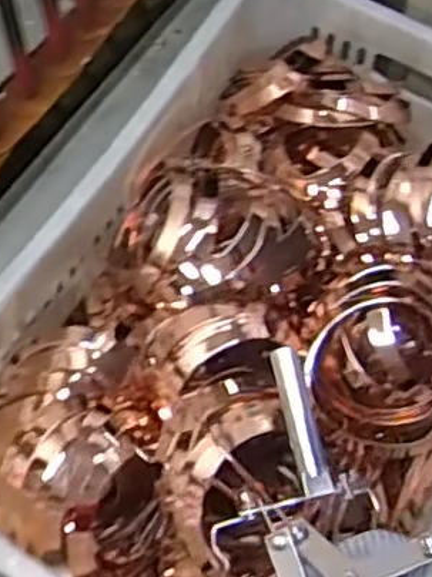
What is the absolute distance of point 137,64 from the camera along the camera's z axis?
830 mm

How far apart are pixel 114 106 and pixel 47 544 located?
0.407 meters

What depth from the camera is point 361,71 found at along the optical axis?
774mm

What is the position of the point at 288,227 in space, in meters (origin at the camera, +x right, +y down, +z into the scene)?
(0.056, -0.047, 0.645)

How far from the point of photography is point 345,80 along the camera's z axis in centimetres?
75.9

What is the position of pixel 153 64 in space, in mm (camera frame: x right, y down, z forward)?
(-60, -217, 818)

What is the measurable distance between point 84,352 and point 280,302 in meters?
0.151

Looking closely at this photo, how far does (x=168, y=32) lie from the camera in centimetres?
84.2

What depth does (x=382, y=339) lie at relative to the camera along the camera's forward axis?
600mm

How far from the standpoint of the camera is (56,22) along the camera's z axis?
78.5 centimetres

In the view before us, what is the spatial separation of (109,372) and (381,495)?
21.1 centimetres

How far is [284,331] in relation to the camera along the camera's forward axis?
2.060 ft

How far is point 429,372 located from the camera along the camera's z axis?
1.953 feet

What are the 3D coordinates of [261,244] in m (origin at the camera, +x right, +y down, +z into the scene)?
(0.033, -0.032, 0.610)

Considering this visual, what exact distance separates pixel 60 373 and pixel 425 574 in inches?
13.42

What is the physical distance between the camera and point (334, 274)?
66.6cm

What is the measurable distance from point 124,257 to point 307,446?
251mm

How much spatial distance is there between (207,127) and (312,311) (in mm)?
218
